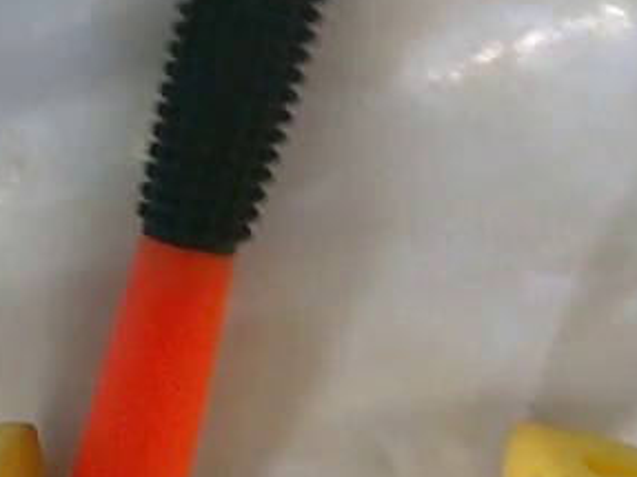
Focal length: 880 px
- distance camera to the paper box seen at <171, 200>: No paper box visible
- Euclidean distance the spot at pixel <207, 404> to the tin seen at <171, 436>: Not in this picture
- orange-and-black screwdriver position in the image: <225, 41>
